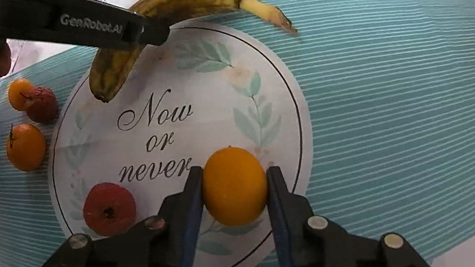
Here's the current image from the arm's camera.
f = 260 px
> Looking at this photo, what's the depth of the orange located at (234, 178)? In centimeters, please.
The depth is 10.6 cm.
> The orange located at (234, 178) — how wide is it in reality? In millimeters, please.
Looks like 28 mm.
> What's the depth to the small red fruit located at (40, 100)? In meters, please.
It's roughly 0.174 m from the lens.
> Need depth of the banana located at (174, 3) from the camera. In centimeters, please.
17.4 cm.
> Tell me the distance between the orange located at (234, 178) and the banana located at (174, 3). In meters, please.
It's about 0.133 m.
